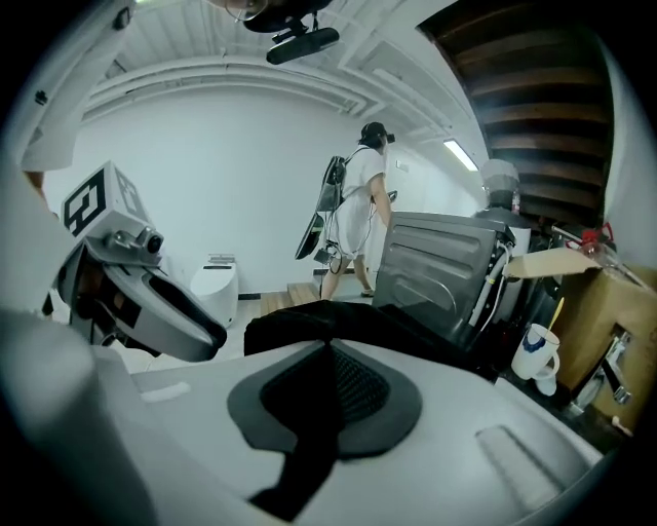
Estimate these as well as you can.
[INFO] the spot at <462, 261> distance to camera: 0.443m
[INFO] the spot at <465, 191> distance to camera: 2.905m
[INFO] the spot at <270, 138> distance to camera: 1.435m
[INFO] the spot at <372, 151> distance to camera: 0.944m
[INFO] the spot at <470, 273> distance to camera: 0.414m
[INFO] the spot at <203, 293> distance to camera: 1.079m
